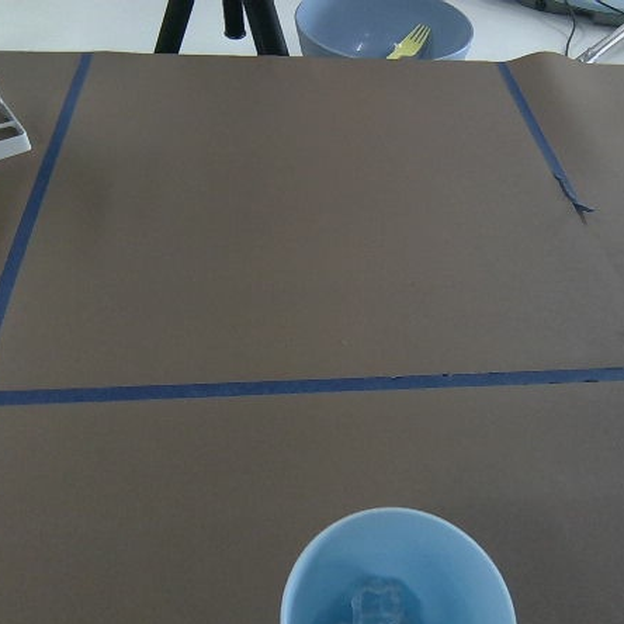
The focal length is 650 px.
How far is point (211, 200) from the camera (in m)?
0.477
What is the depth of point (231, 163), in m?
0.507
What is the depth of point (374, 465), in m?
0.345
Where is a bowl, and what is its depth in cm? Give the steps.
Pixel: (346, 28)
Opposite edges: (298, 30), (472, 30)
Size in pixels = 472 - 298 = 174 px
True size ~ 19.2 cm
Depth = focal length * true size / size in pixels = 650 * 19.2 / 174 = 71.7 cm
